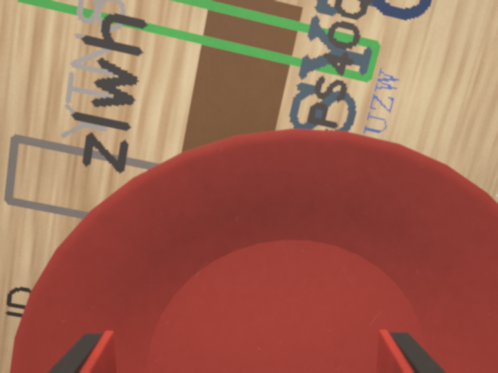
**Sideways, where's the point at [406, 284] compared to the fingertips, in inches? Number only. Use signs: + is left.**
-2.5

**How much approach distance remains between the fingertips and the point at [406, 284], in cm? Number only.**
5.7

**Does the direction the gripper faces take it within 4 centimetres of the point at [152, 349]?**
No.

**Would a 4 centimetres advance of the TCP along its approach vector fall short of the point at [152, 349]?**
Yes.

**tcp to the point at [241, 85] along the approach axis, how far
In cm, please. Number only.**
6.2

